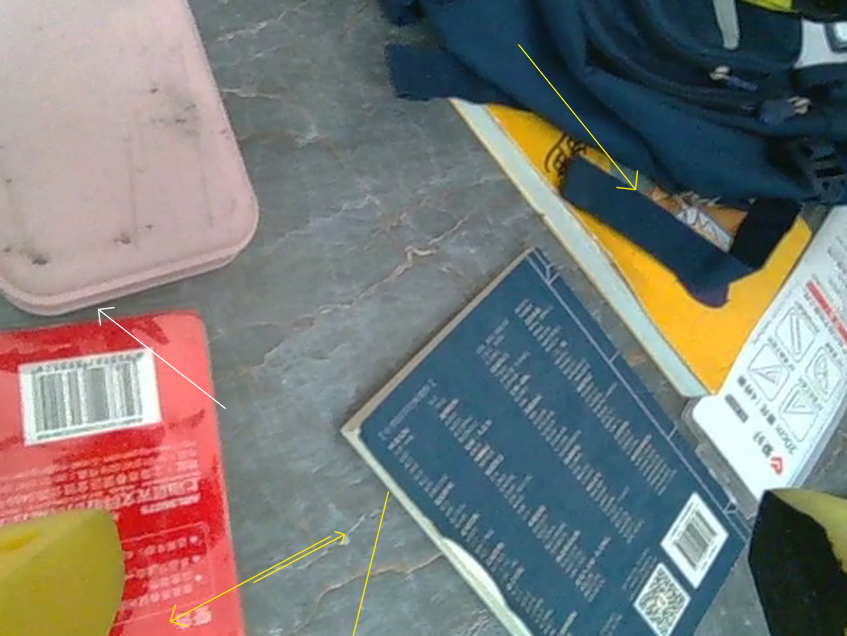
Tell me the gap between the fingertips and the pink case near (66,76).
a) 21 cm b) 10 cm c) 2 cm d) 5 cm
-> a
